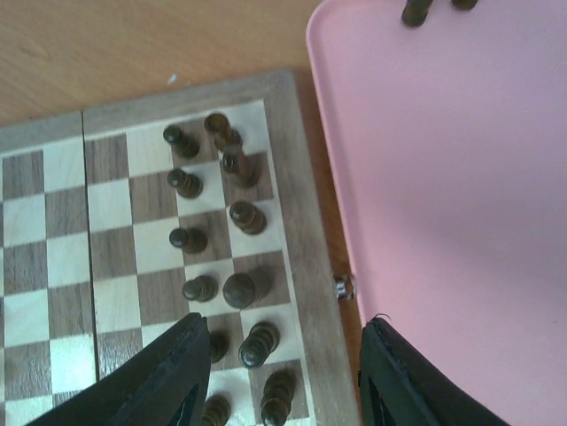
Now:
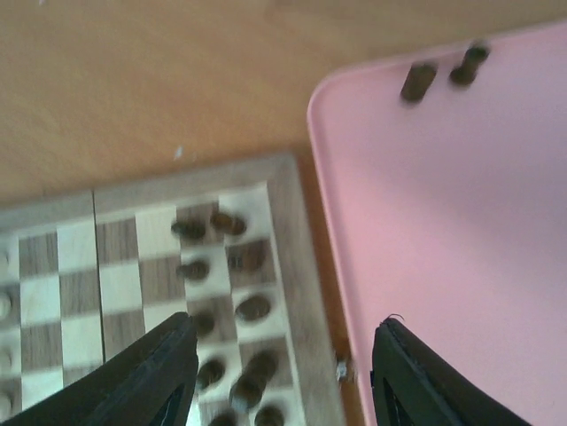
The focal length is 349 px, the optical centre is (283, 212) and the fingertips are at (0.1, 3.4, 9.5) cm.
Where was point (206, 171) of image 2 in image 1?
[201, 88]
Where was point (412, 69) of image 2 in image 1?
out of view
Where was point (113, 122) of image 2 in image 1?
[104, 47]
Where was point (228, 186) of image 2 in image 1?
[223, 104]
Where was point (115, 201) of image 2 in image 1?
[105, 120]
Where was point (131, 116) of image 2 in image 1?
[123, 42]
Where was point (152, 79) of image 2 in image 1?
[145, 4]
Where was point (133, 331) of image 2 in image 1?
[122, 249]
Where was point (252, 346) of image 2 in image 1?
[246, 261]
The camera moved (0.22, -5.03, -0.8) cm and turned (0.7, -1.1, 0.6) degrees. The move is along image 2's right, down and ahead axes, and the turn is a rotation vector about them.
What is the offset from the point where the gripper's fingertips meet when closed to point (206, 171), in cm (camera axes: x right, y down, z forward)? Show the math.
Same point in image 1: (201, 88)
Lens distortion: small
With the camera's turn undone = (201, 88) rotated by (-0.7, 1.1, -0.6) degrees = (207, 94)
Parallax in y = 94 - 171 = -77 px
Pixels from centre = 94 - 212 = -118 px
Depth = (focal length × move down - pixels from centre × move ahead) / parallax = (349 × (-5.03) - (-118) × (-0.8)) / (-77) = (-1755.47 - 94.4) / (-77) = -1849.87 / (-77) = 24.0 cm
Right of the camera = (x - centre x) × depth / focal length = (206 - 283) × 24.0 / 349 = -5.3 cm
Down from the camera = (y - centre y) × depth / focal length = (171 - 212) × 24.0 / 349 = -2.8 cm
From the fingertips = (right, down, depth) - fingertips = (-5.3, -2.8, 24.0) - (0.1, 3.4, 9.5) = (-5.4, -6.2, 14.5) cm
Between the fingers? no
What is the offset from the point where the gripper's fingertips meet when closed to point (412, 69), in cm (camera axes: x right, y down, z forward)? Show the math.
Same point in image 1: out of view, so can't triangulate
Depth ≈ 22.2 cm
Right of the camera = (x - centre x) × depth / focal length = (412 - 283) × 22.2 / 349 = 8.2 cm
Down from the camera = (y - centre y) × depth / focal length = (69 - 212) × 22.2 / 349 = -9.1 cm
From the fingertips = (right, down, depth) - fingertips = (8.2, -9.1, 22.2) - (0.1, 3.4, 9.5) = (8.1, -12.5, 12.7) cm
Between the fingers? no
